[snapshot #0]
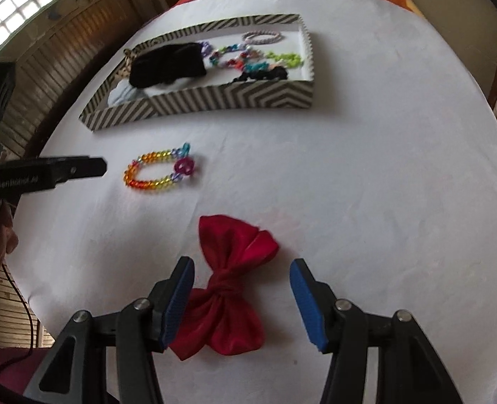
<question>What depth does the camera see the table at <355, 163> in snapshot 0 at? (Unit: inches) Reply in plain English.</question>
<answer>Around 6.8 inches.</answer>
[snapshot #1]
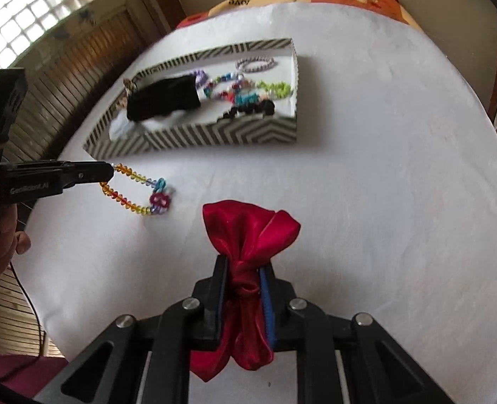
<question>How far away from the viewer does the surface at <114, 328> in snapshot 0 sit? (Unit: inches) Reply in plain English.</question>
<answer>2.4 inches, roughly.</answer>
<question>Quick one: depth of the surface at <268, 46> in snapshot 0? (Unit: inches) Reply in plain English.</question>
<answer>Estimated at 10.6 inches.</answer>
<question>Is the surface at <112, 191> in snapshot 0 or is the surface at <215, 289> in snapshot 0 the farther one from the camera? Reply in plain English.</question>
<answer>That's the surface at <112, 191> in snapshot 0.</answer>
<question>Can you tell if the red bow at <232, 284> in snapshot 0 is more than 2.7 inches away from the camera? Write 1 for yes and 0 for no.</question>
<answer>1</answer>
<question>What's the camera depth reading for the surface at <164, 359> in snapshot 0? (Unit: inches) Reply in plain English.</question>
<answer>That's 5.2 inches.</answer>
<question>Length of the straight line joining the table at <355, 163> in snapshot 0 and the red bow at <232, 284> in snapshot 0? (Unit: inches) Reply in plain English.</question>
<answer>5.6 inches</answer>
